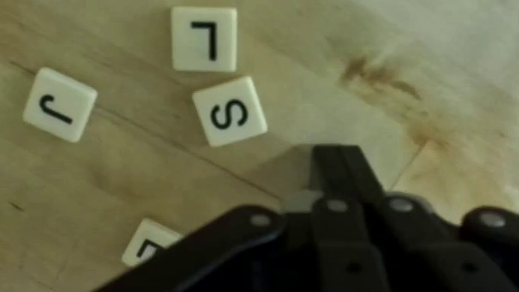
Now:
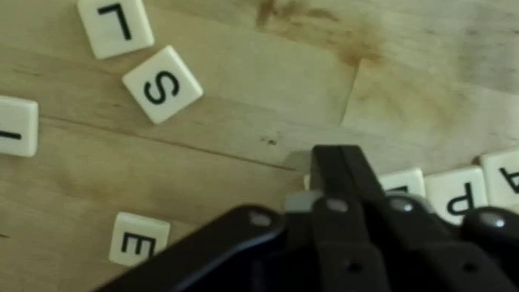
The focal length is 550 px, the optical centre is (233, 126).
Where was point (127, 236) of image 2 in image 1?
[146, 243]
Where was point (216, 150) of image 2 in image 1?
[260, 185]
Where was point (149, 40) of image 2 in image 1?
[232, 66]
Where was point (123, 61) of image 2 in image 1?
[198, 77]
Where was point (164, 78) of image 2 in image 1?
[235, 106]
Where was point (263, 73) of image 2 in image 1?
[331, 127]
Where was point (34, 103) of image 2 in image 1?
[94, 92]
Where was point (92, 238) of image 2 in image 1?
[109, 234]
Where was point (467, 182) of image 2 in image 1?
hidden
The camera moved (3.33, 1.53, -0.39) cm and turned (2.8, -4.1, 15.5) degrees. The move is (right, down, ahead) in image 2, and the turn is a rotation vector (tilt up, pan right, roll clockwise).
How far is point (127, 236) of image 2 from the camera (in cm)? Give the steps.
Match in image 1: (146, 243)
Lens distortion: small
With the camera's turn undone = (146, 243) rotated by (-2.8, 4.1, -15.5) degrees = (223, 284)
Shift in x = 223 - 127 = 96 px
Pixels from centre = 223 - 233 = -10 px
Depth = (focal length * move right - pixels from centre * move ahead) / shift = (550 * 3.33 - (-10) * (-0.39)) / 96 = (1831.5 - 3.9) / 96 = 1827.6 / 96 = 19.0 cm
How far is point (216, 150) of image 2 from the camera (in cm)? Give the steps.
Match in image 1: (260, 185)
Lens distortion: small
With the camera's turn undone = (260, 185) rotated by (-2.8, 4.1, -15.5) degrees = (318, 198)
Shift in x = 318 - 216 = 102 px
Pixels from centre = 318 - 233 = 85 px
Depth = (focal length * move right - pixels from centre * move ahead) / shift = (550 * 3.33 - 85 * (-0.39)) / 102 = (1831.5 - (-33.15)) / 102 = 1864.65 / 102 = 18.3 cm
